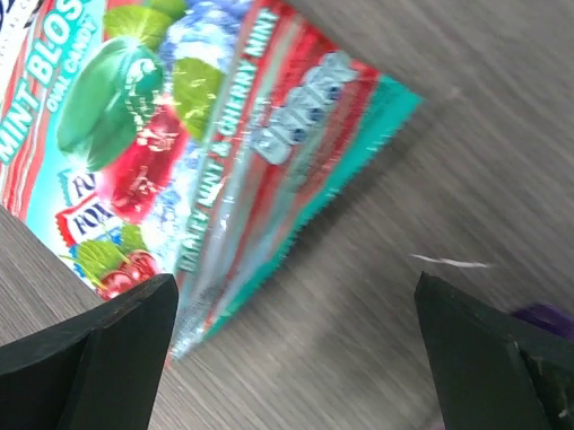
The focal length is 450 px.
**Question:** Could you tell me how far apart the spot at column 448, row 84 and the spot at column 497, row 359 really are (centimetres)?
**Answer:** Around 9 centimetres.

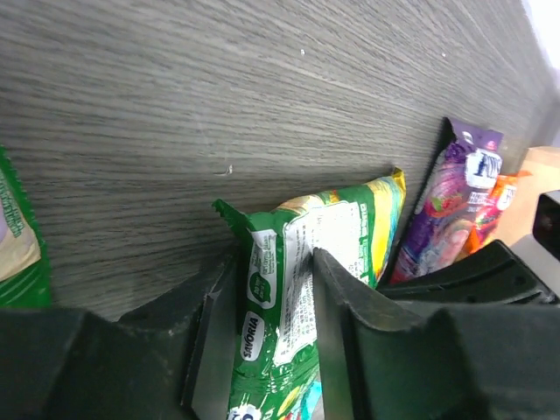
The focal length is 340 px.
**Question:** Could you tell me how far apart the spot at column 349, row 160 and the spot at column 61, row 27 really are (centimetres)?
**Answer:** Around 14 centimetres.

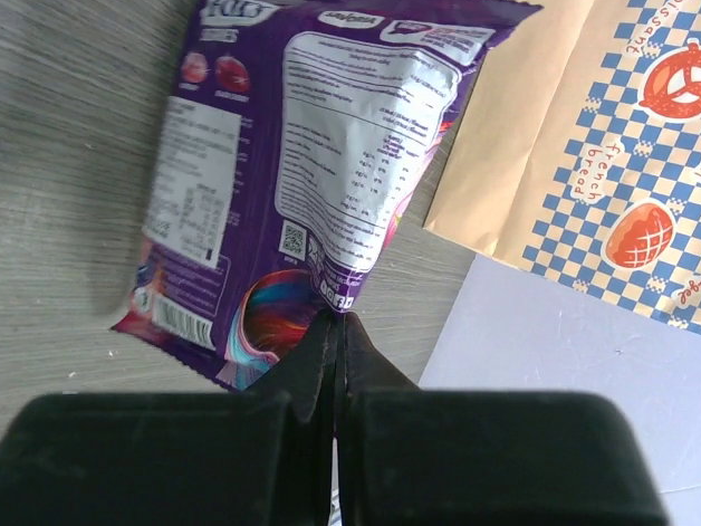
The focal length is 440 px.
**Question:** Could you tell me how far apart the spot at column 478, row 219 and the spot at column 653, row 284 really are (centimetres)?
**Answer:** Around 15 centimetres.

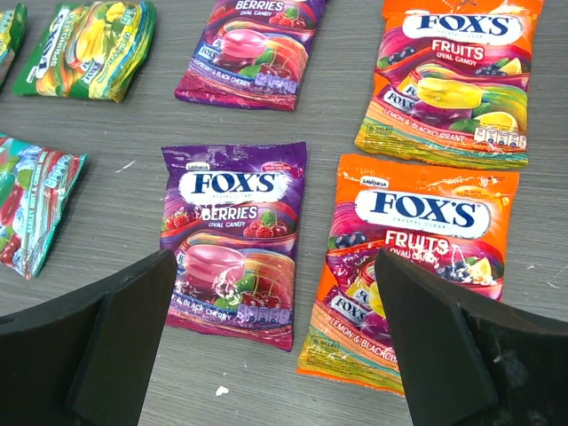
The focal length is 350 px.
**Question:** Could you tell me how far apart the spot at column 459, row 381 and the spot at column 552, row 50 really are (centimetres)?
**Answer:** Around 36 centimetres.

